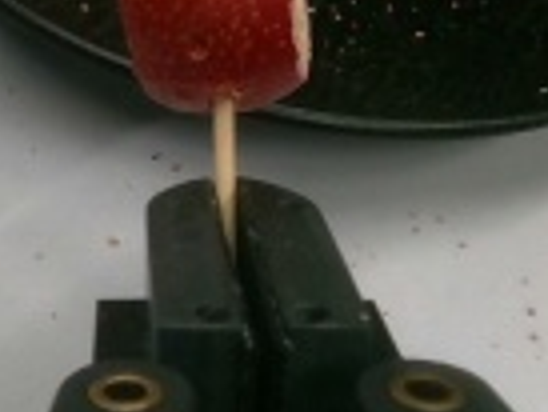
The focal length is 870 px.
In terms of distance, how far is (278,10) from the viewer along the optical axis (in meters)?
0.08

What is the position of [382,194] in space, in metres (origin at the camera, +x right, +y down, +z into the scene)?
(0.020, -0.002, 0.178)

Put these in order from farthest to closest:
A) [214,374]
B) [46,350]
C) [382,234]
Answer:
[382,234] → [46,350] → [214,374]

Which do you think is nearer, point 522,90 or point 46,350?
point 46,350

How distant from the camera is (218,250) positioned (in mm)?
90

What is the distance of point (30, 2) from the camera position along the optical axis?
0.15m

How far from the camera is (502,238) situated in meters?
0.18

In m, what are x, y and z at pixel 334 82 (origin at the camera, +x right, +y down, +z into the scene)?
(0.010, -0.023, 0.167)

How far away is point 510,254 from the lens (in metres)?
0.18

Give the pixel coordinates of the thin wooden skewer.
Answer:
(218, 134)

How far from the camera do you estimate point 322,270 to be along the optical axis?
8.6cm

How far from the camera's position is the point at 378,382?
7.4cm

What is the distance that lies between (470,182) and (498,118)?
24 millimetres

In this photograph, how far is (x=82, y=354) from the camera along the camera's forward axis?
140 mm

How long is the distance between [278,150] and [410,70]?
3.0cm

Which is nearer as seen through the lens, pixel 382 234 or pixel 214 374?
pixel 214 374
